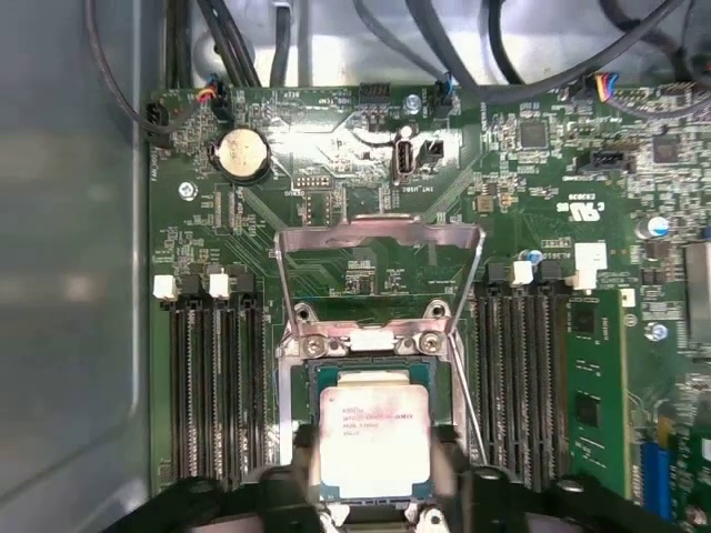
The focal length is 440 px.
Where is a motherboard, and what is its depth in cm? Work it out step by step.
Pixel: (487, 269)
Endpoints: (425, 499), (436, 84)
Apparent size = sqrt((436 - 425)**2 + (499 - 84)**2) = 415 px
True size ~ 16.4 cm
Distance = focal length * true size / apparent size = 440 * 16.4 / 415 = 17.4 cm
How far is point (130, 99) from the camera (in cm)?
17.2
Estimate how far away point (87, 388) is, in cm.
14.0
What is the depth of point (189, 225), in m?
0.182
